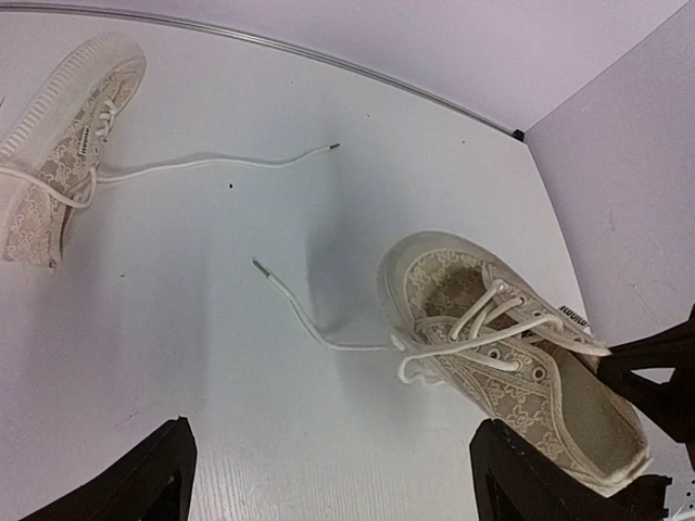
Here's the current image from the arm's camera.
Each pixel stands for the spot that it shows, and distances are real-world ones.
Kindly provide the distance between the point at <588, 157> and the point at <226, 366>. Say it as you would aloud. Eighty-two centimetres.
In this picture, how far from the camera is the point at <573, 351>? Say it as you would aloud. Seventeen centimetres.
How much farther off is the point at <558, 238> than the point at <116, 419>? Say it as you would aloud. Forty-three centimetres.
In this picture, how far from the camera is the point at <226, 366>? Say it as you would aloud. Twenty-nine centimetres.
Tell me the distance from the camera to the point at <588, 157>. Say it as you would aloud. Sixty-eight centimetres.
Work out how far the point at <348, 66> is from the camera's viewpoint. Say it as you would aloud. Fifty-six centimetres.
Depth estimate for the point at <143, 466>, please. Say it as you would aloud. Seven centimetres.
